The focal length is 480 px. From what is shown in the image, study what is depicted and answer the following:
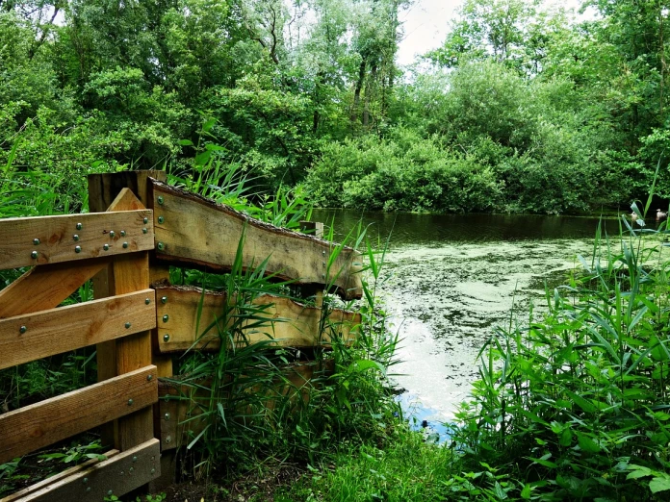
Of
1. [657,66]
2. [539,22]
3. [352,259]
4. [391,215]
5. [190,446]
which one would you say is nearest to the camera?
[190,446]

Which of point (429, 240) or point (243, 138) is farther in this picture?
point (243, 138)

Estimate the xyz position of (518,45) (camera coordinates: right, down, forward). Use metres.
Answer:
(11.02, -12.35, 29.08)

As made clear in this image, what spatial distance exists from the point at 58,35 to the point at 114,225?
24582 mm

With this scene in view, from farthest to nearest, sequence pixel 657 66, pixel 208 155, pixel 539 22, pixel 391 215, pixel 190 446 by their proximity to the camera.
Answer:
pixel 539 22 → pixel 657 66 → pixel 391 215 → pixel 208 155 → pixel 190 446

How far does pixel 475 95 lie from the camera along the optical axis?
676 inches

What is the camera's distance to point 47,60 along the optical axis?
19.9 meters

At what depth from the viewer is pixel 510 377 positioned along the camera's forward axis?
88.6 inches

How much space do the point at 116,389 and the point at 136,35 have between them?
21740 millimetres

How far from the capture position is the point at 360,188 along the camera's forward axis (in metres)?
16.1

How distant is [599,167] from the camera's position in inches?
662

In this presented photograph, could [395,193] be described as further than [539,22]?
No

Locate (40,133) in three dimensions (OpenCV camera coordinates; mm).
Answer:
(-4196, -1683, 6927)

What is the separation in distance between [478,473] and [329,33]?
22260mm

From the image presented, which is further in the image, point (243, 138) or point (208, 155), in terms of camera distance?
point (243, 138)

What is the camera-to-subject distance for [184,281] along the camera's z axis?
2192 mm

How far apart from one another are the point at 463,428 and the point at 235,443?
1129 millimetres

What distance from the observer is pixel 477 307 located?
213 inches

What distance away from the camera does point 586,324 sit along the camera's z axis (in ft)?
7.34

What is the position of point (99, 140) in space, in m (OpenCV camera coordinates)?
(-4.71, -2.21, 9.71)

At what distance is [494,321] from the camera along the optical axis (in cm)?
489

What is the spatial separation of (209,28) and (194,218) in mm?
20571

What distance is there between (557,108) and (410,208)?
10.4 meters
